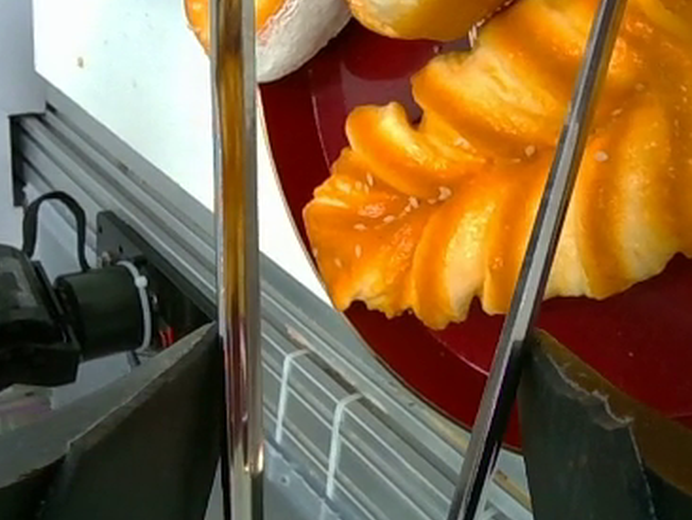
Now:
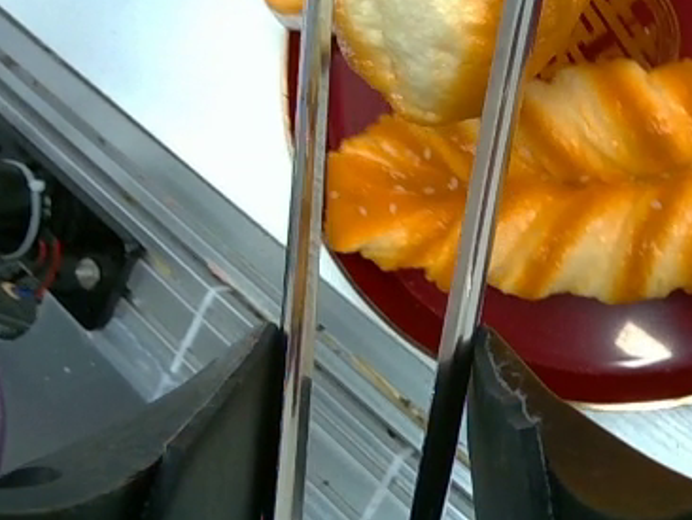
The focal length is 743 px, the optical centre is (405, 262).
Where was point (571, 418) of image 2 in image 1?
on the gripper
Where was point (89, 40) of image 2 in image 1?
[154, 130]
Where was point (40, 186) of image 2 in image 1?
[143, 281]
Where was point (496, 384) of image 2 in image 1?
on the gripper
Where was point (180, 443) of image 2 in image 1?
on the gripper
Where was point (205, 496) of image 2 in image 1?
on the gripper
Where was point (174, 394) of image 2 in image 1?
on the gripper
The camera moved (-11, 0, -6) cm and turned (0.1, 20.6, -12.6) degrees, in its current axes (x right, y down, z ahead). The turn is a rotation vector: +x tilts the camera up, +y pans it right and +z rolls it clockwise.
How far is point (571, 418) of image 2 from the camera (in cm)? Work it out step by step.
In image 1: it moves with the camera, so can't triangulate
Depth by eye: about 9.7 cm
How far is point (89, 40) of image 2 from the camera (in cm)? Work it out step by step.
In image 1: (154, 130)
Lens distortion: small
Without the rotation = (154, 130) rotated by (-0.1, -20.6, 12.6) degrees = (-153, 7)
Parallax in x = -153 - 89 = -242 px
Pixels from centre = -153 - 405 = -558 px
Depth = (focal length * move right - pixels from centre * move ahead) / parallax = (743 * (-11) - (-558) * (-6)) / (-242) = (-8173 - 3348) / (-242) = -11521 / (-242) = 47.6 cm
